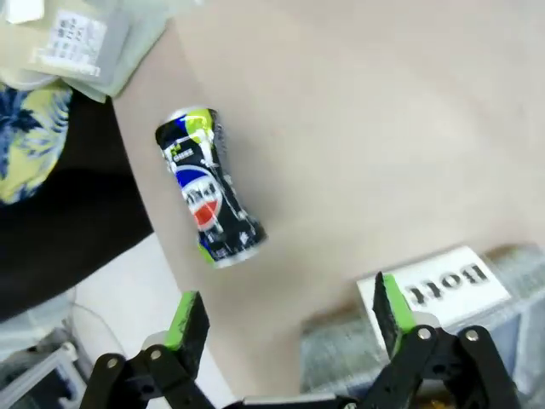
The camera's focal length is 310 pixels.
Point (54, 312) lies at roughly 31 centimeters from the camera.
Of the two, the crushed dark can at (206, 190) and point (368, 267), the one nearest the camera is the crushed dark can at (206, 190).
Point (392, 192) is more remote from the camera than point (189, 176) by 4 centimeters.
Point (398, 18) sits 23 centimeters from the camera.
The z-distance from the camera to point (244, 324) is 27 centimeters.
